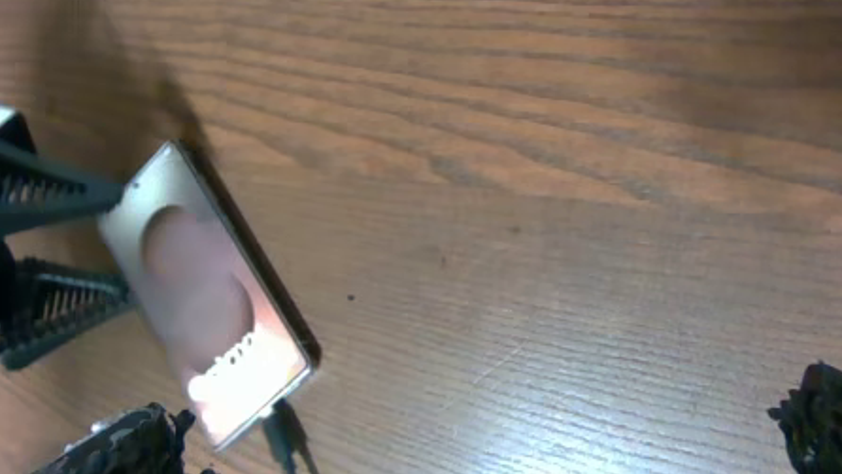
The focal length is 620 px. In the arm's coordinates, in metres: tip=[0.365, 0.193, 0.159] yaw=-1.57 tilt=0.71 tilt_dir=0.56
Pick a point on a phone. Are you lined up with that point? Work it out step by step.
Phone: at (214, 303)
Spot straight below the gripper: (637, 368)
Gap right in the picture ~ -0.221 m
Gap up in the picture ~ 0.026 m
Picture right, in the arm's axes = (cos(yaw), sin(yaw)) = (cos(-1.57), sin(-1.57)) = (0.001, -1.000)
Picture up, in the arm's axes = (-sin(yaw), cos(yaw)) = (1.000, 0.001)
Move = gap right * picture right + gap up * picture up = -0.221 * (0.001, -1.000) + 0.026 * (1.000, 0.001) = (0.026, 0.221) m
New position = tip + move = (0.365, 0.193) + (0.026, 0.221) = (0.391, 0.414) m
Distance to move = sqrt(0.026**2 + 0.221**2) = 0.223 m
Lined up (within 0.02 m)? 0.223 >= 0.02, so no
